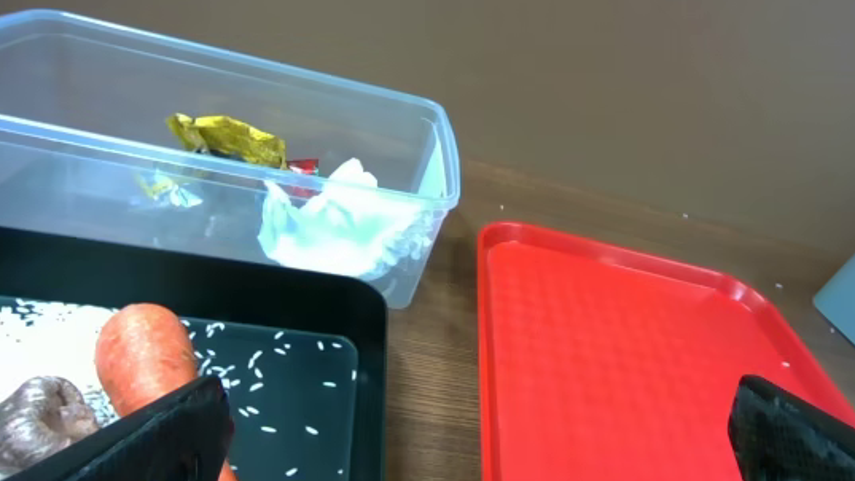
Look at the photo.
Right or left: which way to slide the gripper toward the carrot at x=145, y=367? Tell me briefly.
Left, that's it.

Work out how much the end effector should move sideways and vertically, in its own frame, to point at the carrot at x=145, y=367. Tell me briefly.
Move the gripper 5.9 in left and 3.4 in down.

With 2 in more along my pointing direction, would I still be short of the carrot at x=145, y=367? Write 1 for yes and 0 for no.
1

